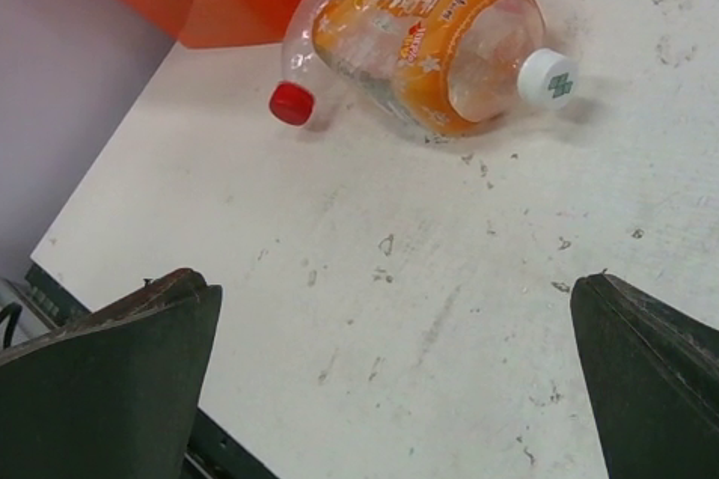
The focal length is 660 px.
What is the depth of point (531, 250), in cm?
34.5
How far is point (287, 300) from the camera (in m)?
0.432
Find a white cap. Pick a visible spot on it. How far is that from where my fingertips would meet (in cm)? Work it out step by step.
Where the fingertips would meet: pixel (392, 282), depth ≈ 14.9 cm
White cap: pixel (549, 71), depth ≈ 33.6 cm
Ahead = object depth - fingertip depth = 33.6 - 14.9 = 18.7 cm
Right of the fingertips ≈ 7.7 cm
Down from the fingertips ≈ -8.5 cm
Total distance = sqrt(ahead^2 + right^2 + down^2) = sqrt(18.7^2 + 7.7^2 + (-8.5)^2) = 21.9 cm
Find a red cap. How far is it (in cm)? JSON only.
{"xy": [291, 101], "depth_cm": 48.2}
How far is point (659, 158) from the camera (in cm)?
32.8
